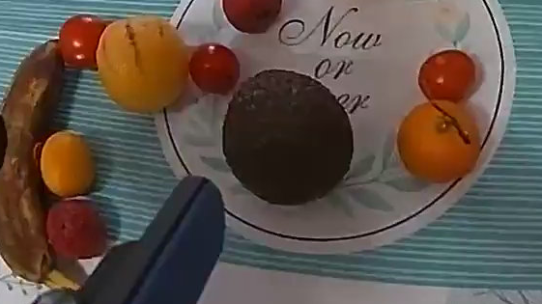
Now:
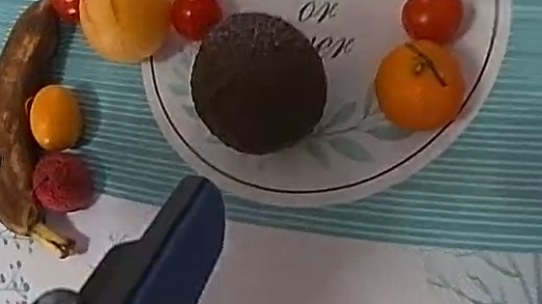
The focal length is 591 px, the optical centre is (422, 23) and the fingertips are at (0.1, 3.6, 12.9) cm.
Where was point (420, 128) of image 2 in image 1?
[437, 179]
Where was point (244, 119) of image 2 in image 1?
[277, 172]
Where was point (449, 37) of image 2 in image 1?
[462, 95]
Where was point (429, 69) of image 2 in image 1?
[454, 128]
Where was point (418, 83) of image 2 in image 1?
[441, 139]
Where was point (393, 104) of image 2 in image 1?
[413, 157]
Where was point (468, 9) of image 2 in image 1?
[478, 70]
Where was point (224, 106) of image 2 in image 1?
[259, 160]
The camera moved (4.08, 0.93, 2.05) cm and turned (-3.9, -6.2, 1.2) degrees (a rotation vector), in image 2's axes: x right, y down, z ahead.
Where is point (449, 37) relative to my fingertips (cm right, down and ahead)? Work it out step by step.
Match in image 1: (462, 95)
Lens distortion: small
Without the rotation = (462, 95) rotated by (3.9, 6.2, -1.2) degrees = (528, 54)
Disparity in x = 528 - 449 = 79 px
Pixels from centre = 528 - 422 = 106 px
Depth = (focal length * move right - pixels from centre * move ahead) / disparity = (591 * 4.08 - 106 * 2.05) / 79 = (2411.28 - 217.3) / 79 = 2193.98 / 79 = 27.8 cm
Right of the camera = (x - centre x) * depth / focal length = (449 - 422) * 27.8 / 591 = 1.3 cm
Down from the camera = (y - centre y) * depth / focal length = (37 - 23) * 27.8 / 591 = 0.7 cm
From the fingertips = (right, down, depth) - fingertips = (1.3, 0.7, 27.8) - (0.1, 3.6, 12.9) = (1.2, -2.9, 14.9) cm
Between the fingers? no
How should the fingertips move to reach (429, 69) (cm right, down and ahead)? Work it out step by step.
Match in image 1: (454, 128)
Lens distortion: small
Without the rotation = (454, 128) rotated by (3.9, 6.2, -1.2) degrees = (520, 87)
Disparity in x = 520 - 429 = 91 px
Pixels from centre = 520 - 422 = 98 px
Depth = (focal length * move right - pixels from centre * move ahead) / disparity = (591 * 4.08 - 98 * 2.05) / 91 = (2411.28 - 200.9) / 91 = 2210.38 / 91 = 24.3 cm
Right of the camera = (x - centre x) * depth / focal length = (429 - 422) * 24.3 / 591 = 0.3 cm
Down from the camera = (y - centre y) * depth / focal length = (69 - 23) * 24.3 / 591 = 1.9 cm
From the fingertips = (right, down, depth) - fingertips = (0.3, 1.9, 24.3) - (0.1, 3.6, 12.9) = (0.2, -1.7, 11.4) cm
Between the fingers? no
